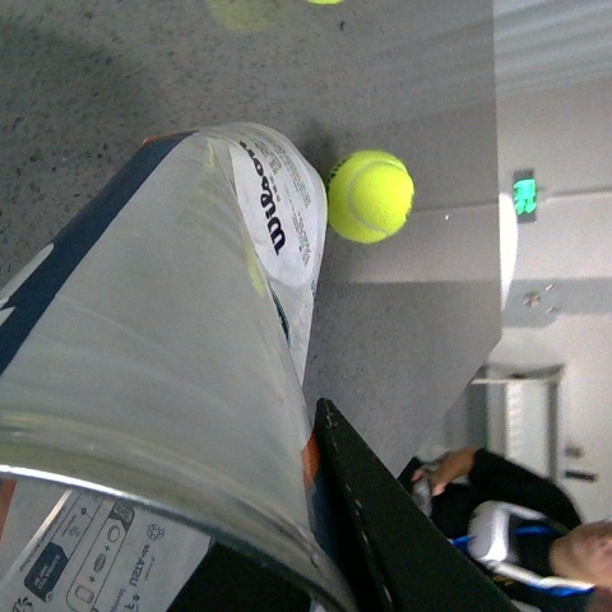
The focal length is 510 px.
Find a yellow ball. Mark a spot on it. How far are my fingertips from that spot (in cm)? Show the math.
Where the fingertips would meet: at (297, 420), depth ≈ 10.2 cm
Yellow ball: at (371, 190), depth ≈ 35.0 cm
Forward = object depth - fingertip depth = 35.0 - 10.2 = 24.8 cm
Right of the fingertips ≈ 7.3 cm
Down from the fingertips ≈ -10.6 cm
Straight-line distance = √(forward² + right² + down²) = √(24.8² + 7.3² + (-10.6)²) = 27.9 cm
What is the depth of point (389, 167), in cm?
35.6
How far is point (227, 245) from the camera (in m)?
0.106
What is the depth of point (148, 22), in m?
0.245
